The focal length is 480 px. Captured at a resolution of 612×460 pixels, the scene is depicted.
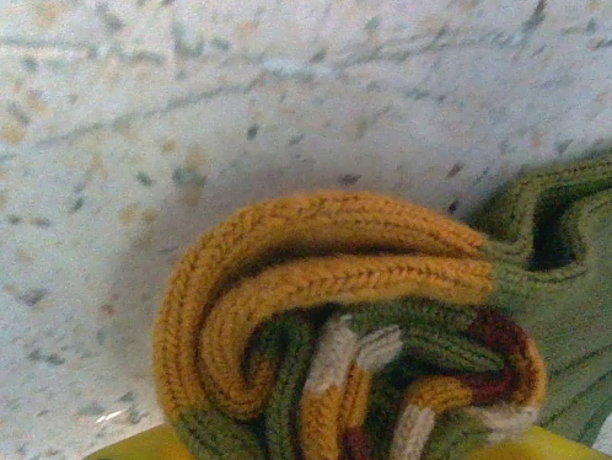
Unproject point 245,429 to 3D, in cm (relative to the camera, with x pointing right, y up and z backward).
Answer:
(-0.9, -2.9, -6.9)

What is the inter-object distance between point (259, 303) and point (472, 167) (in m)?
0.039

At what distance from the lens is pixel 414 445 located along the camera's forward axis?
0.212 feet

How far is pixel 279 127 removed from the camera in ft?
0.199

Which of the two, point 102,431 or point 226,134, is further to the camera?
point 102,431

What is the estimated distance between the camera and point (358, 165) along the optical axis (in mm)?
67

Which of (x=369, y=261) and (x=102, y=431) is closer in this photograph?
(x=369, y=261)

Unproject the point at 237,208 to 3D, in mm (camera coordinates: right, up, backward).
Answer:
(-9, 3, -67)

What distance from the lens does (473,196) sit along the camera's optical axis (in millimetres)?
77

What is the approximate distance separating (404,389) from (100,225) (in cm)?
4.9

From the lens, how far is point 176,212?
0.064 meters

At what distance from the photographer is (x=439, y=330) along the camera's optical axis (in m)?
0.071

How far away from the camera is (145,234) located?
0.214ft

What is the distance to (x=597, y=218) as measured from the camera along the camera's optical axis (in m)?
0.078

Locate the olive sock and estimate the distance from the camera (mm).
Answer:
(353, 360), 68 mm
